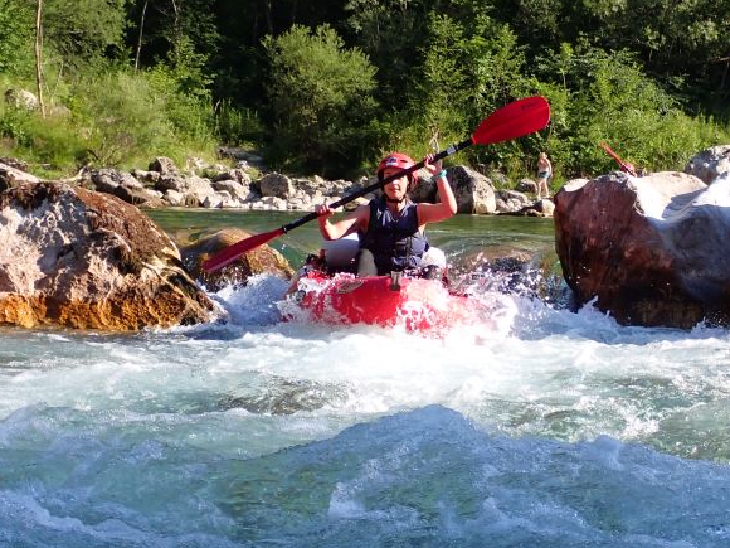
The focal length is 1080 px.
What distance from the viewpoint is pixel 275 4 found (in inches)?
1209

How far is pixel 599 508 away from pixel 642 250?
4.38 m

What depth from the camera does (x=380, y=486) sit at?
3384 mm

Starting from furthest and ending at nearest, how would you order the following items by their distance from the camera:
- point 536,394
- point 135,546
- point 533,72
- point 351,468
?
point 533,72
point 536,394
point 351,468
point 135,546

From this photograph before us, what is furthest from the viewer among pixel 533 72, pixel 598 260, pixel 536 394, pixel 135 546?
pixel 533 72

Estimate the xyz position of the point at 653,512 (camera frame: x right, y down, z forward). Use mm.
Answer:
(851, 701, 3139)

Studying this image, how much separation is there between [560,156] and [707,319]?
53.4 ft

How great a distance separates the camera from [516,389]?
16.9 ft

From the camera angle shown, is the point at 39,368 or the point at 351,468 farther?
the point at 39,368

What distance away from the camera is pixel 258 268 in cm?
847

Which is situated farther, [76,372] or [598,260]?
[598,260]

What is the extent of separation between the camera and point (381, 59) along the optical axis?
2687cm

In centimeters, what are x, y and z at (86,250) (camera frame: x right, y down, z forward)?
(-174, -15, 686)

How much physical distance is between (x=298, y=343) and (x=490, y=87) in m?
19.1

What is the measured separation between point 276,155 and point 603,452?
21.8 m

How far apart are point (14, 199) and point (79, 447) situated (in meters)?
3.59

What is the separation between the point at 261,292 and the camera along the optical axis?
795 centimetres

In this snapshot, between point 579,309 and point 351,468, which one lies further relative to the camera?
point 579,309

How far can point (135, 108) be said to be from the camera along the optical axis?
20.8m

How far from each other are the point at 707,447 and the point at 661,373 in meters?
1.54

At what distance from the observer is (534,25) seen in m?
27.6

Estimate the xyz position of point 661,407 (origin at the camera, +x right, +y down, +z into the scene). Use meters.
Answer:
(1.30, 0.58, 4.67)

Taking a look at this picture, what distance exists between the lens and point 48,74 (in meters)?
24.6
